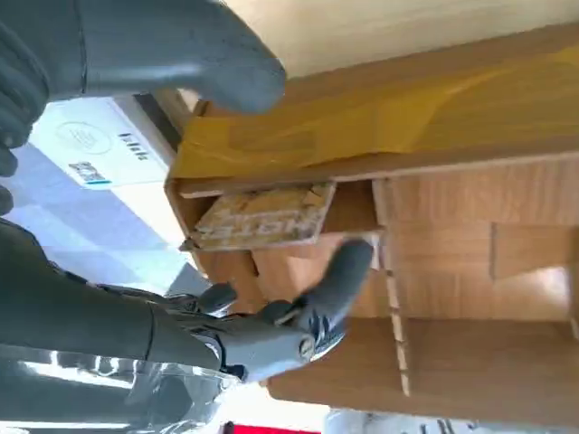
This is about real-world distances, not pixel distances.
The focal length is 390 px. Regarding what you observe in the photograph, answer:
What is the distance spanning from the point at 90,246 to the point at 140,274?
40.6 cm

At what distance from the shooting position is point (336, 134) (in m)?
0.175

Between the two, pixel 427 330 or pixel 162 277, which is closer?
pixel 427 330

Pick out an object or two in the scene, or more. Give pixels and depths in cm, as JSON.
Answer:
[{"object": "box", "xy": [483, 363], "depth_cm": 23.7}, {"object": "printed card", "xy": [265, 218], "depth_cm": 15.1}]

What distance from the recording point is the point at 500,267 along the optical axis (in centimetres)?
20.4

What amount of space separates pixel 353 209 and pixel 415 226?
1.63 inches

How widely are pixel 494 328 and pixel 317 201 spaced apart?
0.168 meters

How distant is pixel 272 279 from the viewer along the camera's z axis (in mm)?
274

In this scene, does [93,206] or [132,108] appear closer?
[132,108]

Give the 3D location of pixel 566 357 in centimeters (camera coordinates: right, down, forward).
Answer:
(15.9, 8.1, 22.7)

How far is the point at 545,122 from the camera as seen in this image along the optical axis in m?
0.145

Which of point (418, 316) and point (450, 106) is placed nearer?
point (450, 106)

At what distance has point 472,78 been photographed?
167 mm

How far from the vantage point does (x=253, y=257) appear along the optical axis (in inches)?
10.41

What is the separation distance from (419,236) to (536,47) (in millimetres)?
98

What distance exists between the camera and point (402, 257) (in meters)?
0.219

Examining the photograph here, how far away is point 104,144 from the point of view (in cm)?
22.5

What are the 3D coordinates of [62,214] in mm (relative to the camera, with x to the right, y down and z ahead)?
(-1194, -11, 2018)
